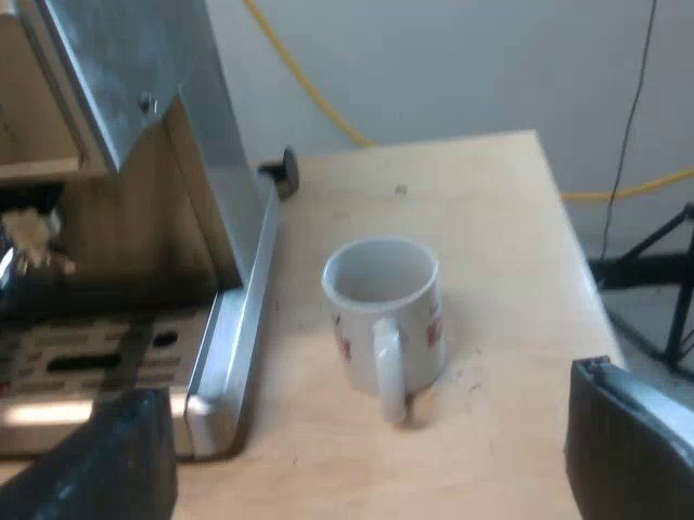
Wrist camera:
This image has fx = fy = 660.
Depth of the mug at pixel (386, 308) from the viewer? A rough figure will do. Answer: Roughly 43 centimeters
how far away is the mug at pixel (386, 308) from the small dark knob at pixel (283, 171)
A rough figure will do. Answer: Roughly 34 centimeters
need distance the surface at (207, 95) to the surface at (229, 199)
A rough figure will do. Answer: Roughly 8 centimeters
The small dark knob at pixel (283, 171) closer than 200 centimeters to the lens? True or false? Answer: True
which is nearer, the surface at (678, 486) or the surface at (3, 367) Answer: The surface at (678, 486)
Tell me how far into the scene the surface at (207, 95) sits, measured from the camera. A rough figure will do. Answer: Roughly 50 centimeters
